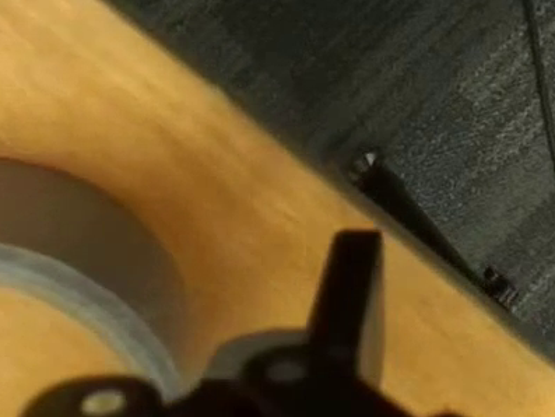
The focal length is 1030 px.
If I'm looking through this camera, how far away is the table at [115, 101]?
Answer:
About 225 millimetres.
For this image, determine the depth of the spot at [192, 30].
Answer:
About 1125 millimetres.
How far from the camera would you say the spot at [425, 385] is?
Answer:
About 254 millimetres.
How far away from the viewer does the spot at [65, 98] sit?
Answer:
About 224 millimetres.
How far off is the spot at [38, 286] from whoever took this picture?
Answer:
About 185 millimetres.
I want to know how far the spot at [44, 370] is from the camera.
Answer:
About 244 millimetres.
